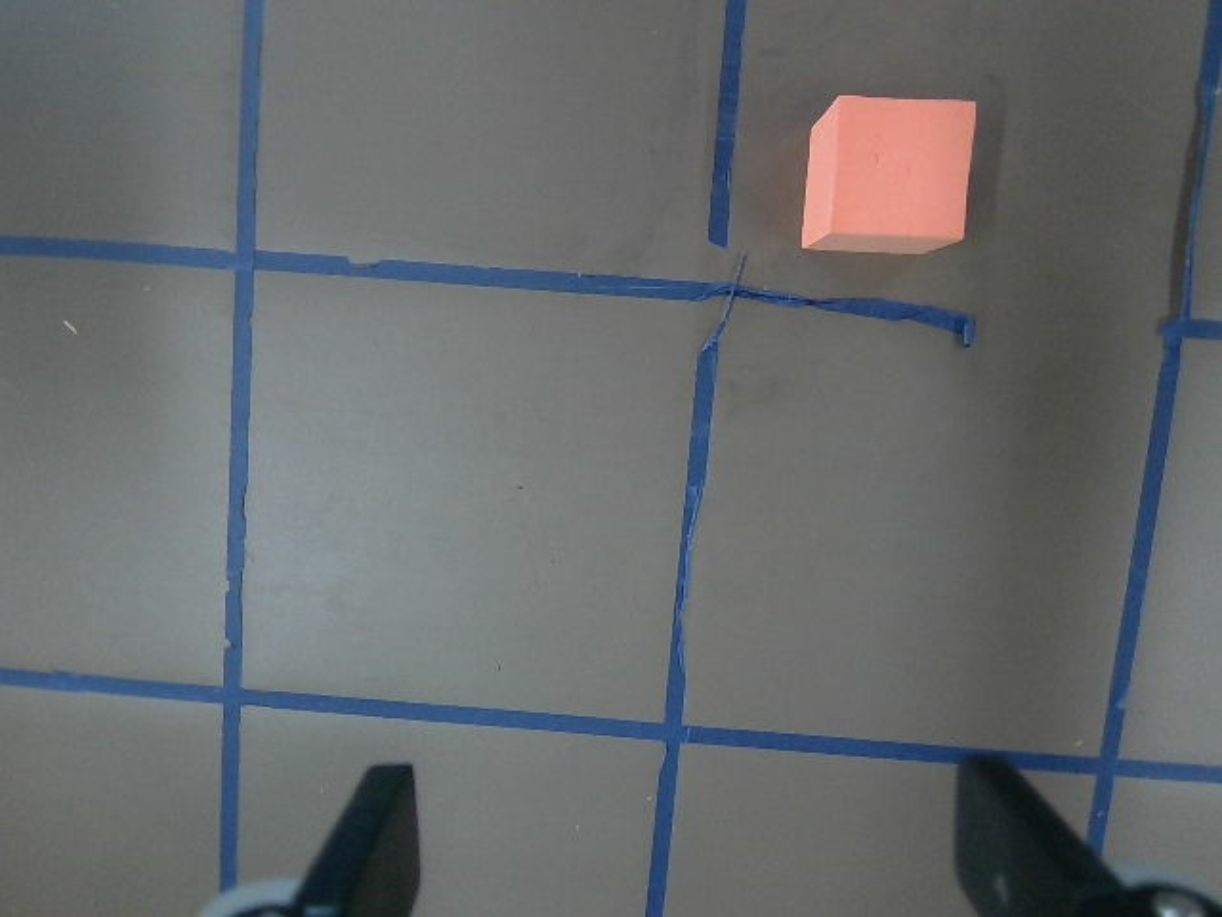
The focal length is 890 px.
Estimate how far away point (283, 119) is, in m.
0.45
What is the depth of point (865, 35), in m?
0.44
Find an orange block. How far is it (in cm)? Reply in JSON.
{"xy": [888, 163], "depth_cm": 39.2}
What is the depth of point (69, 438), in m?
0.48
